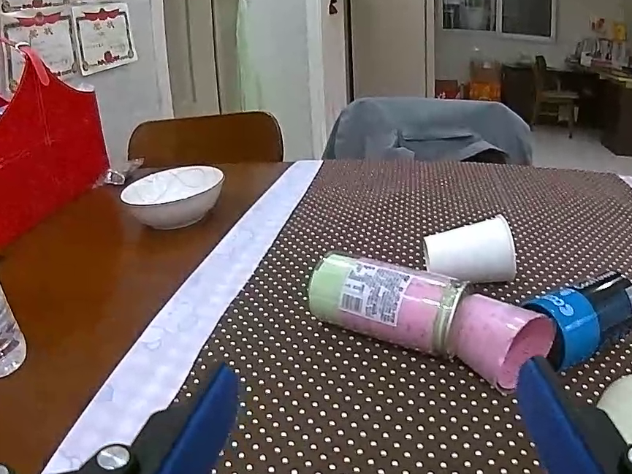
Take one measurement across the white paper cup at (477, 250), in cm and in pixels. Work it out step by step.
Real span ≈ 9.1 cm
Opposite edges: (424, 256), (514, 247)
Apparent span = √((514 - 424)² + (256 - 247)²) = 90 px
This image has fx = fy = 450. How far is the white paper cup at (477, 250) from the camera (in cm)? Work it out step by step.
Distance from the camera = focal length × real span / apparent span = 450 × 9.1 / 90 = 45.5 cm
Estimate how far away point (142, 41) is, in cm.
125.6
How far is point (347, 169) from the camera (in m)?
0.835
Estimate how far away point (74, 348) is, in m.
0.374
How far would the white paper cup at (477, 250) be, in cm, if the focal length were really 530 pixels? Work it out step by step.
Distance from the camera = focal length × real span / apparent span = 530 × 9.1 / 90 = 53.6 cm
